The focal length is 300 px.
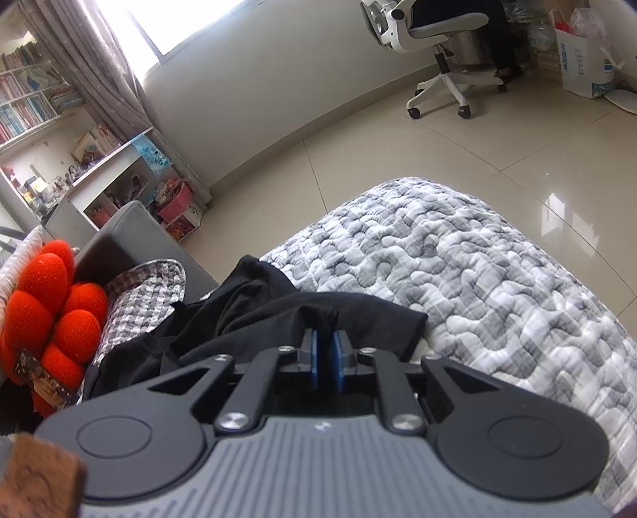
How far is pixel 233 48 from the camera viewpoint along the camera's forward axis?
148.7 centimetres

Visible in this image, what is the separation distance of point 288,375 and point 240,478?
52 mm

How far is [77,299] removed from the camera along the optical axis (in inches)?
19.73

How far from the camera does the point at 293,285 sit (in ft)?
0.849

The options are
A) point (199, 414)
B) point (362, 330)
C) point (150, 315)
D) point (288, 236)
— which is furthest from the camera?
point (288, 236)

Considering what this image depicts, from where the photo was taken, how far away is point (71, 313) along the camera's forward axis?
463 mm

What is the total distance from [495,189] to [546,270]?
748 millimetres

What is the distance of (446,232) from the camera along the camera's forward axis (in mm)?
223

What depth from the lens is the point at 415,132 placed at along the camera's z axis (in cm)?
125.5

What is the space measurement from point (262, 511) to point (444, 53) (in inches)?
67.10

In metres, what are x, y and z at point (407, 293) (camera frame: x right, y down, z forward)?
(0.062, 0.021, 0.204)

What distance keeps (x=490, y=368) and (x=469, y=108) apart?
1.361 metres

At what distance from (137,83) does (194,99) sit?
45.1 cm

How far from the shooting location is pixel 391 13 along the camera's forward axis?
854 mm

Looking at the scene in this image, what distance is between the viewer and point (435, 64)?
1.658 metres

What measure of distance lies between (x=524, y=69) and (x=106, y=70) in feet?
8.557

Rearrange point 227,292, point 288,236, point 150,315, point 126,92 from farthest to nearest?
1. point 126,92
2. point 288,236
3. point 150,315
4. point 227,292

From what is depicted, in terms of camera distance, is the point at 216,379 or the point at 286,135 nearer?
the point at 216,379

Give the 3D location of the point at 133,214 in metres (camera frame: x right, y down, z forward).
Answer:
(-0.479, -0.127, 0.647)

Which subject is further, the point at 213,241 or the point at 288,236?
the point at 213,241

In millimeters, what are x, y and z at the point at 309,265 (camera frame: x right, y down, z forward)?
(-10, 1, 279)

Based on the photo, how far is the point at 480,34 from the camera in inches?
42.58

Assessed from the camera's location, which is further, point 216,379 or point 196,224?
point 196,224
